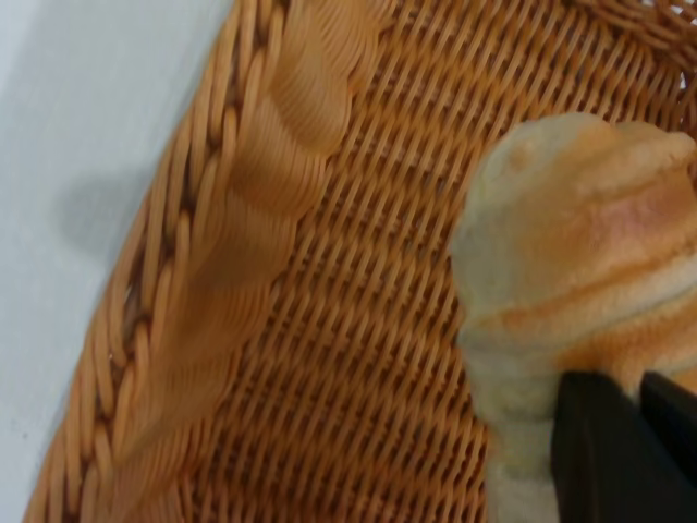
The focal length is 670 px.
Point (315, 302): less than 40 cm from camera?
yes
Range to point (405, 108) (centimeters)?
around 26.4 cm
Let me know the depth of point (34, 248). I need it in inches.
around 9.4 in
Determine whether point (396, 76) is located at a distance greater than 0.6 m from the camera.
no
